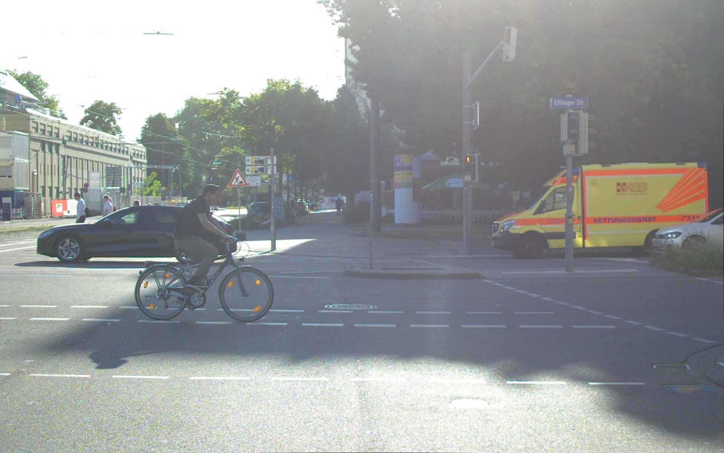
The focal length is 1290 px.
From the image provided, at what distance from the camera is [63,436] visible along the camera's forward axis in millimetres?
8569

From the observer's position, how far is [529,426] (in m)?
9.42

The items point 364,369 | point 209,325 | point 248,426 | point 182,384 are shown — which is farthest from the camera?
point 209,325

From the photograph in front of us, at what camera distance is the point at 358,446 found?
842cm

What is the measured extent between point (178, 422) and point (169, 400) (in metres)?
1.01

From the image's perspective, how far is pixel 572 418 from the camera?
9.72 metres

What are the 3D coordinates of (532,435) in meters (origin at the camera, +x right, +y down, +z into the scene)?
(1.19, 1.46, 8.94)

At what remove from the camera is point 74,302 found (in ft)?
62.2

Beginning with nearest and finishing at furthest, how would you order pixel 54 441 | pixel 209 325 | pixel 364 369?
pixel 54 441
pixel 364 369
pixel 209 325

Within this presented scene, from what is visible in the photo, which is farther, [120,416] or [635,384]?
[635,384]

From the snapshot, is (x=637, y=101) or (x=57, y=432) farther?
(x=637, y=101)

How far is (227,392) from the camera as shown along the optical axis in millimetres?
10694

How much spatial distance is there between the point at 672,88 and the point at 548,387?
32.9 m

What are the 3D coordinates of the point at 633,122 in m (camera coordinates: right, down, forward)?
(9.40, -3.38, 44.31)

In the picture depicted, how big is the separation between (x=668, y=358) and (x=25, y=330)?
7.37 metres

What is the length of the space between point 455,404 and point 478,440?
1.43 meters

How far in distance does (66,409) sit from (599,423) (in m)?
3.97

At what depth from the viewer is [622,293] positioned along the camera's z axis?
21.2 m

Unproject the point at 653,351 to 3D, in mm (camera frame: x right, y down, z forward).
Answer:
(3196, 1402, 14058)

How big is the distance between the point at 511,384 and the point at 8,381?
4.37 m

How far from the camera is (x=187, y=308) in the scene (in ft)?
54.8

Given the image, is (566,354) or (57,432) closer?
(57,432)

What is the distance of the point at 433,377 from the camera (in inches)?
465
